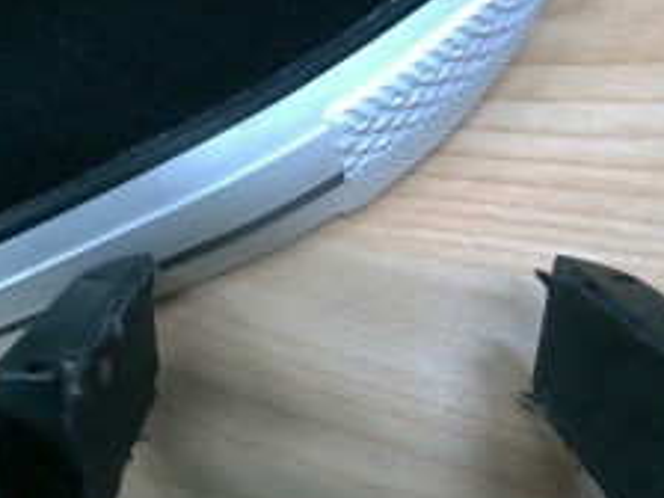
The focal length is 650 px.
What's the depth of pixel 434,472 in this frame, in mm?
106 mm

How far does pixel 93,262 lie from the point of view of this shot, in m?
0.092 m

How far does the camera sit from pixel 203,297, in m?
0.119 m

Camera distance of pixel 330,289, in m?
0.121 m

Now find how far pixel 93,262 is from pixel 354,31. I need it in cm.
5.4 cm

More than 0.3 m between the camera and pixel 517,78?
no

